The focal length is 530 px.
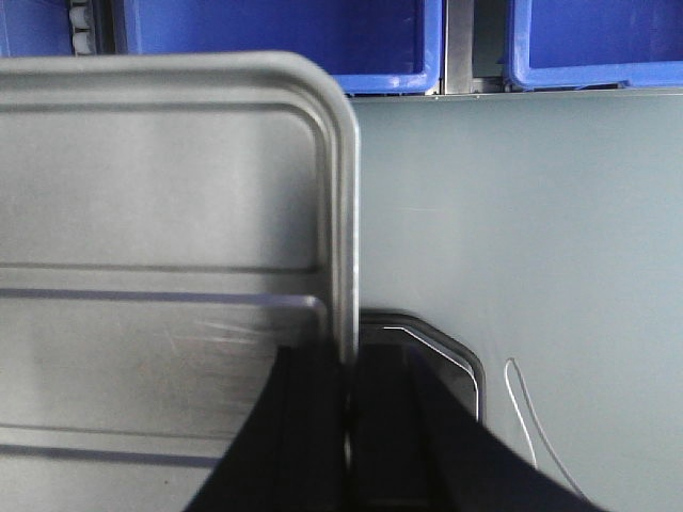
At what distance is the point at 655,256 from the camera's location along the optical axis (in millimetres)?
926

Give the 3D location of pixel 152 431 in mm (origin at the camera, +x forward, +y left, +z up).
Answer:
(129, 46, -47)

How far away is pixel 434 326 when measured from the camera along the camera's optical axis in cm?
105.2

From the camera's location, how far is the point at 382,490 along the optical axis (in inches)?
3.02

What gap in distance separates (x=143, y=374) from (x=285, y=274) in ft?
0.141

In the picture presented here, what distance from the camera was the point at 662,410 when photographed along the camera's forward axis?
0.947m

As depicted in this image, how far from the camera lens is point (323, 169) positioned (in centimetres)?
11.3

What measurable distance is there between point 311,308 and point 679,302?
1.032 metres

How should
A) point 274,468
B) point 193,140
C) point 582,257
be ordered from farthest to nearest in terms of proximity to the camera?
point 582,257 > point 193,140 > point 274,468

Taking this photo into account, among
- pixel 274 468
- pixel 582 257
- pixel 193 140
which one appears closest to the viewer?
pixel 274 468

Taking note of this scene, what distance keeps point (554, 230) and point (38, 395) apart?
0.892 m

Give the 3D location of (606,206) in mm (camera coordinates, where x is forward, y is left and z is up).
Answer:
(926, -463, 55)

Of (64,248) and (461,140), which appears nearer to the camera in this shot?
(64,248)

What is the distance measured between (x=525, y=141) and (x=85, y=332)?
2.961ft

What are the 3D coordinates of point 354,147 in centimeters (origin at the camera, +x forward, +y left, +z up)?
(11.8, -0.3, 2.0)

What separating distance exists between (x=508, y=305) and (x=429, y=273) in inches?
5.86

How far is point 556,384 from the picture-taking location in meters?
0.943

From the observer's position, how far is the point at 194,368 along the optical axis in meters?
0.124

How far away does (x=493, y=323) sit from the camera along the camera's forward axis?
37.32 inches

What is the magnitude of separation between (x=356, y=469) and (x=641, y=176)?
1.007 metres

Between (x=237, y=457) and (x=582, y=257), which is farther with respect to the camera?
(x=582, y=257)

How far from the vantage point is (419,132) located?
968 millimetres
